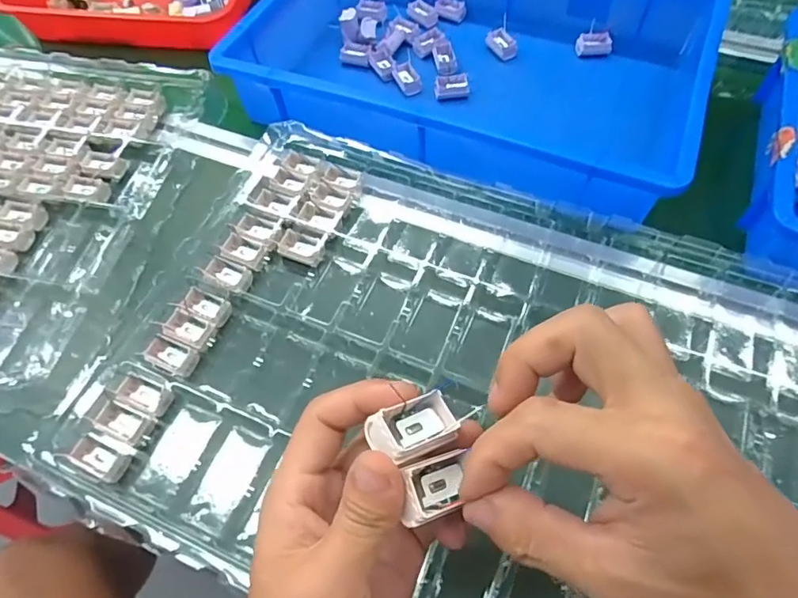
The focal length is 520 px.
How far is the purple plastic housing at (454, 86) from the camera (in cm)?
55.6
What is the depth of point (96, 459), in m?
0.347
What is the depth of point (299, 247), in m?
0.433
